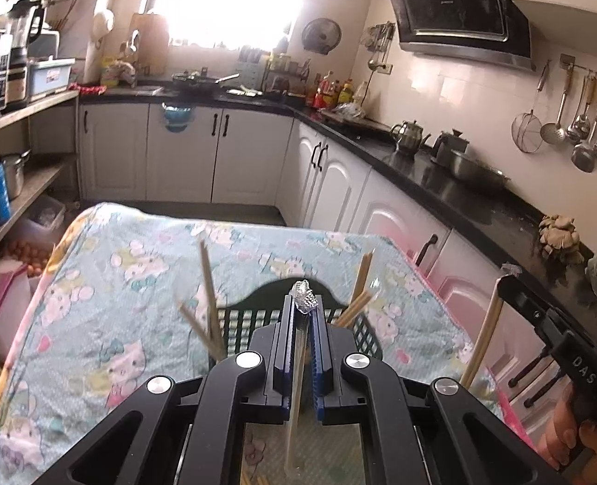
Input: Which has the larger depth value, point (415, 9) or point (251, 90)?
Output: Point (251, 90)
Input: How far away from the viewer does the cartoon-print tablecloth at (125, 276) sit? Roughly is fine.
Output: 425 mm
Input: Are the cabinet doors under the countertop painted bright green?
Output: No, the cabinet doors are white.
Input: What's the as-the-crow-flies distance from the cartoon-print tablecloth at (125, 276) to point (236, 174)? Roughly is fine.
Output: 1301 mm
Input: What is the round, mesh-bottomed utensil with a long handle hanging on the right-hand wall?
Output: A strainer
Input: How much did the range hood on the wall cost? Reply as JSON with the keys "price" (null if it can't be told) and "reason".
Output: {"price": null, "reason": "The photo doesn't show what the range hood cost."}
